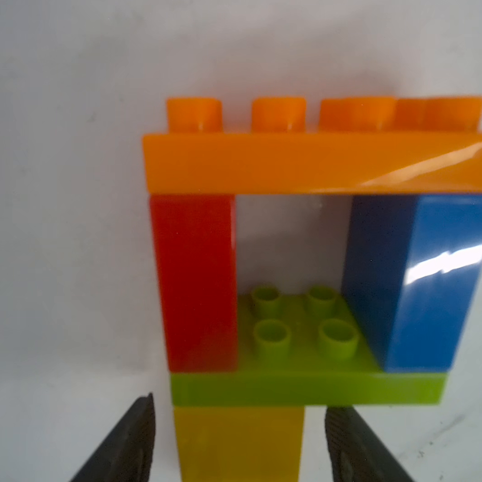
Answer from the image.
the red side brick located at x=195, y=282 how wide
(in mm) approx. 15 millimetres
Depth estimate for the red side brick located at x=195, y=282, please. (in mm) approx. 60 millimetres
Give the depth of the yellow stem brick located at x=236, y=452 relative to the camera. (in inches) approx. 3.0 inches
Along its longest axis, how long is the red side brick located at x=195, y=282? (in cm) approx. 3.7 centimetres
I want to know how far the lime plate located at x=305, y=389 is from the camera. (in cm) approx. 6.9 centimetres
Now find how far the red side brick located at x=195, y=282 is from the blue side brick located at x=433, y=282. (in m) approx. 0.047 metres
